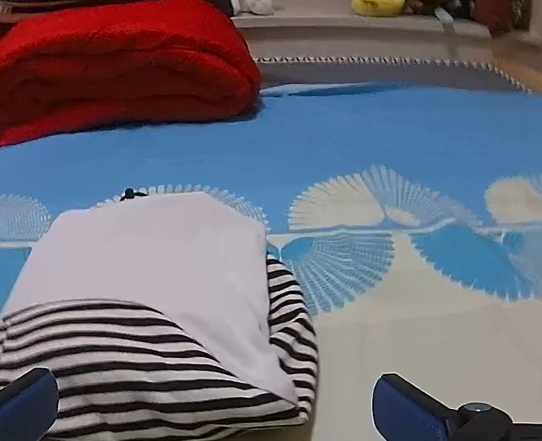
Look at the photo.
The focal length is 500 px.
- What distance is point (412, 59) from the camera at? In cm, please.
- Approx. 147.3cm
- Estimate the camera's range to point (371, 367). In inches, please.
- Approx. 17.0in
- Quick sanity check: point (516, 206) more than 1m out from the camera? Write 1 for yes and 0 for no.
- 0
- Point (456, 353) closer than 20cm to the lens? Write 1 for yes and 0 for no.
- 0
